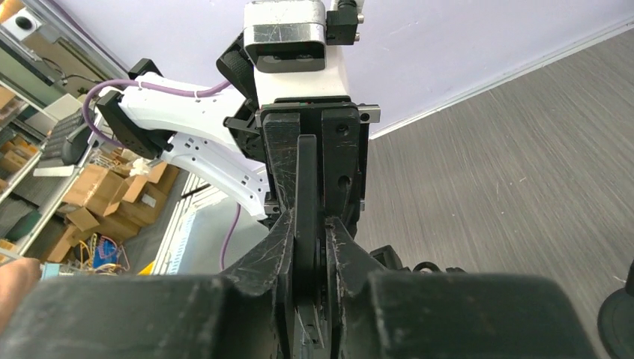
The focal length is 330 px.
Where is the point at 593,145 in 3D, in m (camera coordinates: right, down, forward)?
(0.420, -0.051, 0.485)

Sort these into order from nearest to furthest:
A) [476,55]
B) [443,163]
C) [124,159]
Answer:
[443,163] < [476,55] < [124,159]

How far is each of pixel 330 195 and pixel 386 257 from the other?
0.145 metres

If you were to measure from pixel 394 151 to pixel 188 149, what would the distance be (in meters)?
0.423

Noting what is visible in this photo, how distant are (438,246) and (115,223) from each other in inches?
120.62

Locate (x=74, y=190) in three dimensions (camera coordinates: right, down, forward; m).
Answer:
(-2.108, 0.098, 2.802)

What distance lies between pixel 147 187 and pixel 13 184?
1.237 m

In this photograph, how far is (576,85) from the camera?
564 millimetres

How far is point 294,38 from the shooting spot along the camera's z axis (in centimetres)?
15.9

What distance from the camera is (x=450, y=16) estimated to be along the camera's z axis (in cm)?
64.1

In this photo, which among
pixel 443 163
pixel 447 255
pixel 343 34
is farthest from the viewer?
pixel 443 163

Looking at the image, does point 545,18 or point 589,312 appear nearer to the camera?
point 589,312

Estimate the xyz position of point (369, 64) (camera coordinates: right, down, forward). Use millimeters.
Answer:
(116, -254, 718)

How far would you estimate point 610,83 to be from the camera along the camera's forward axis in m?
0.533

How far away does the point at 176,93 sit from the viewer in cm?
39.2

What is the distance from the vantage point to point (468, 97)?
68.6 cm

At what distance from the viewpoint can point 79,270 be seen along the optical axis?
9.265 ft

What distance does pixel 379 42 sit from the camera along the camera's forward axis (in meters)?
0.682

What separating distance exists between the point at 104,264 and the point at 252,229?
8.782 feet

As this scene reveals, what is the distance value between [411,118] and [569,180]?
34.5 cm

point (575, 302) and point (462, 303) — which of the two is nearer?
point (462, 303)

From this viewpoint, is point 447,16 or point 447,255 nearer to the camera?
point 447,255

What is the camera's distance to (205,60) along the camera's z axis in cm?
70.2
